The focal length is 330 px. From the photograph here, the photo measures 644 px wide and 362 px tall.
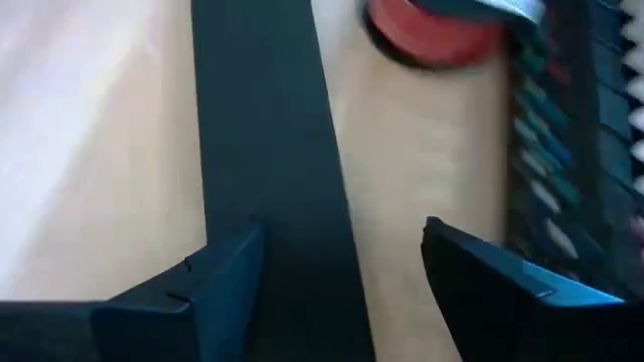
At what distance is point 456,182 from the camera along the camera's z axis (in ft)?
0.431

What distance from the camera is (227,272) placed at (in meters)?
0.073

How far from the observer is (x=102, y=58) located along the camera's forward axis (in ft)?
0.413

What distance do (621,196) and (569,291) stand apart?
70 mm

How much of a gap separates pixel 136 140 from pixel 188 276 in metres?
0.077

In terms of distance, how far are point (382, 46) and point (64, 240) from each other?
0.466ft

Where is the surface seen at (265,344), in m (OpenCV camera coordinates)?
(-0.018, 0.052, 0.103)

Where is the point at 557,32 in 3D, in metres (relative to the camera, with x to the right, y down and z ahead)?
(0.095, -0.060, 0.129)

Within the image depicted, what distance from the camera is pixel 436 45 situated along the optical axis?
0.136 meters

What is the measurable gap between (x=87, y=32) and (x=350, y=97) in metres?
0.107

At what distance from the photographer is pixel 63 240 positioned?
0.112 metres

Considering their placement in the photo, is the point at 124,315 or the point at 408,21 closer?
the point at 124,315

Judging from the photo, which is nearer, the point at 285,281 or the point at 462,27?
the point at 285,281

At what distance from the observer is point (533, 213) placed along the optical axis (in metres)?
0.122

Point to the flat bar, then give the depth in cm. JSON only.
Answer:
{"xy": [268, 151], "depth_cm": 11.9}

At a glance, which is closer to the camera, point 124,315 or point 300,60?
point 124,315

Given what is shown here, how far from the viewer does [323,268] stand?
110mm

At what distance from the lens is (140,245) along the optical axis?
114 millimetres
